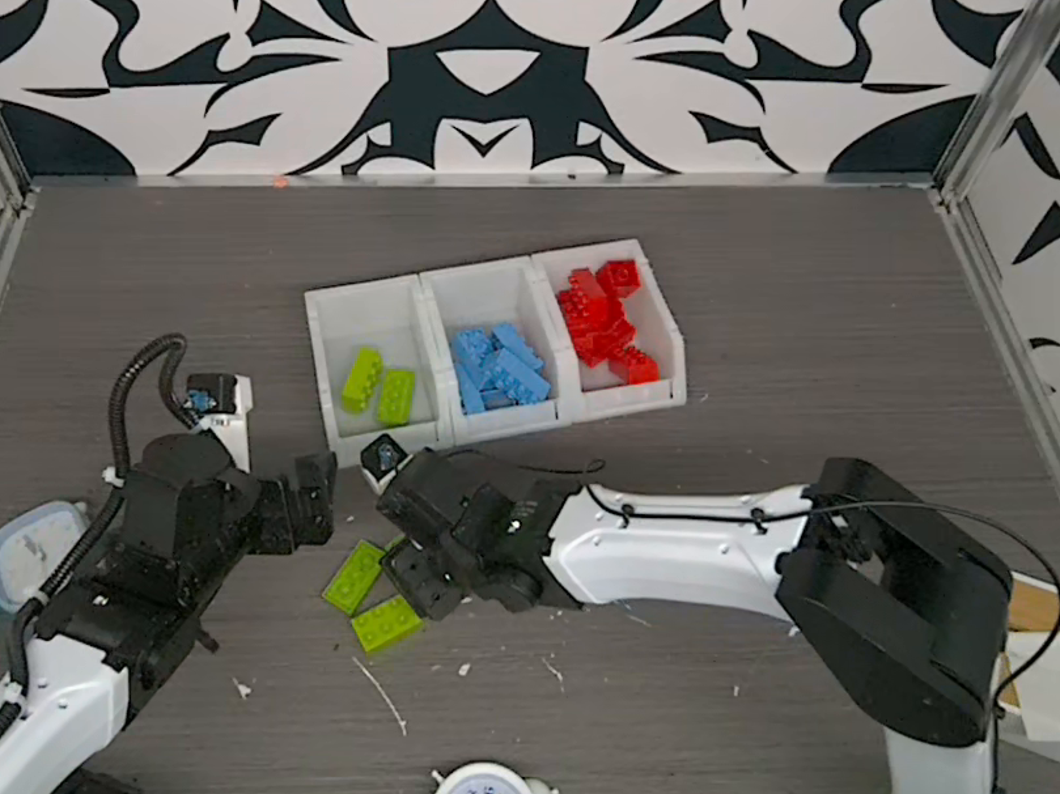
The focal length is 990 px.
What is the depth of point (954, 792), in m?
0.582
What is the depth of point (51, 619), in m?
0.598
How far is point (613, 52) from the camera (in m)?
1.143
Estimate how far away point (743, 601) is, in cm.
55.9
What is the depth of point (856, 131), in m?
1.243
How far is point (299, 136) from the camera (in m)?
1.236
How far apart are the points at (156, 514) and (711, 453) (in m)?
0.617
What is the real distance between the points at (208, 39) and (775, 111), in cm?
68.4
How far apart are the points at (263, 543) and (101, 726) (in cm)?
21.4
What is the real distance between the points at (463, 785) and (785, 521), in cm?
39.4
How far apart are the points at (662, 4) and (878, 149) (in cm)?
37.6
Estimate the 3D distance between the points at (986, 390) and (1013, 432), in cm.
5.0
